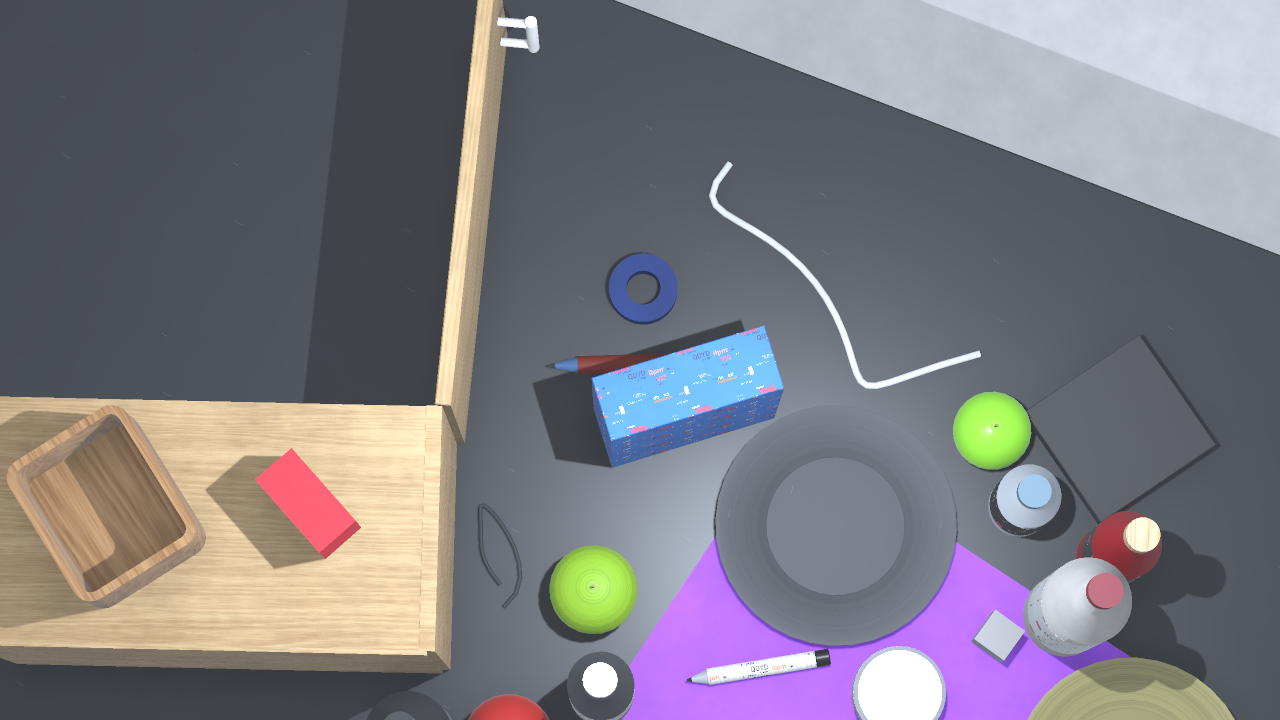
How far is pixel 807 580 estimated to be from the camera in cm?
341.6

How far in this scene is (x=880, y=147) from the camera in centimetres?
347.8

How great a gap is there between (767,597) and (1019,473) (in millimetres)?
265

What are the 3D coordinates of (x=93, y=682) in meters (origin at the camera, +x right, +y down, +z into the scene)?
(-0.505, 0.298, 3.405)

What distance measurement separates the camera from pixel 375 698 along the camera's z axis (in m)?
3.40

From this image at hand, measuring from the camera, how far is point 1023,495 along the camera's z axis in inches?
129.82

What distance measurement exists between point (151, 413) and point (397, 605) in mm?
269

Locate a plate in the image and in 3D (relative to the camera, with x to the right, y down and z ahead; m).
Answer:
(836,525), at (0.183, 0.154, 3.424)

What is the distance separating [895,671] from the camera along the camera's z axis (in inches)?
132.84

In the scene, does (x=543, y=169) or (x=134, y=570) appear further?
(x=543, y=169)

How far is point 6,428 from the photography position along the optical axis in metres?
3.15

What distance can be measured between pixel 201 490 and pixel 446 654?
0.31m

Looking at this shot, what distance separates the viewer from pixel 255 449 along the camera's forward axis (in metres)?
3.15

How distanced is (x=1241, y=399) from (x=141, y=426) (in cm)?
103.2

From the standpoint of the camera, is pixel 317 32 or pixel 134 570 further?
pixel 317 32

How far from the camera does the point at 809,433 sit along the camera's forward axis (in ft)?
11.25

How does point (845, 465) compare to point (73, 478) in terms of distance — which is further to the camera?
point (845, 465)

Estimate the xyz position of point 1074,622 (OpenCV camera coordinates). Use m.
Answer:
(0.378, 0.228, 3.204)
